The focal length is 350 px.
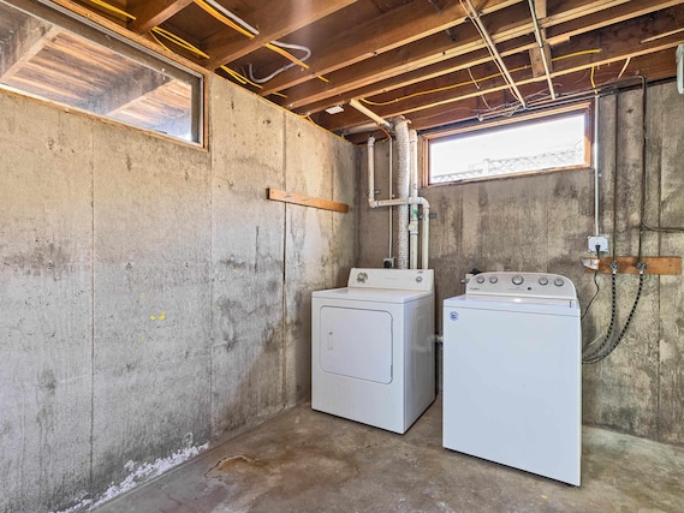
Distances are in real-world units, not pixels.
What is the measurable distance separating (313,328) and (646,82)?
9.48 feet

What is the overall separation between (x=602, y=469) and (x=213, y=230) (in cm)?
273

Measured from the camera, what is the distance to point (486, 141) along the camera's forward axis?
301 centimetres

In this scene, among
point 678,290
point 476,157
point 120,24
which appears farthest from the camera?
point 476,157

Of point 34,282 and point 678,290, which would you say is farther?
point 678,290

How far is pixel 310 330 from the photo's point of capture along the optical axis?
9.96 feet

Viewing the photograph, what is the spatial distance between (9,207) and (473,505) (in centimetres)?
251

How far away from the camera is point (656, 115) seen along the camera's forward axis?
7.70 ft

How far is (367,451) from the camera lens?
2263 millimetres

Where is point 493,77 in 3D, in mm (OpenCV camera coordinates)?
(1050, -1242, 2454)

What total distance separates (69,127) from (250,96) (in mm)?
1194

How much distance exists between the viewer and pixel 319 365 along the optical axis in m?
2.80

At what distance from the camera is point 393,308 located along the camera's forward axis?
96.1 inches

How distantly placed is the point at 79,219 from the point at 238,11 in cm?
136

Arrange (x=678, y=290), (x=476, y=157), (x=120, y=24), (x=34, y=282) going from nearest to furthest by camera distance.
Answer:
(x=34, y=282) < (x=120, y=24) < (x=678, y=290) < (x=476, y=157)

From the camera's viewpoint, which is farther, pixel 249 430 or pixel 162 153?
pixel 249 430

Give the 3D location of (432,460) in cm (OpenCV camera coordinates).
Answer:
(55, 124, 215)

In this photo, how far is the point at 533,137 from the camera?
2.80 meters

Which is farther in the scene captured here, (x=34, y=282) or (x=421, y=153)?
(x=421, y=153)

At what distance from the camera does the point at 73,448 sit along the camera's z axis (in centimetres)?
166

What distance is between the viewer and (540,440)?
196cm

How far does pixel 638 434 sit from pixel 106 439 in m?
3.27

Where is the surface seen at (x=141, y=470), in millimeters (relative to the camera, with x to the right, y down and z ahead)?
(-1082, 1153, 1909)
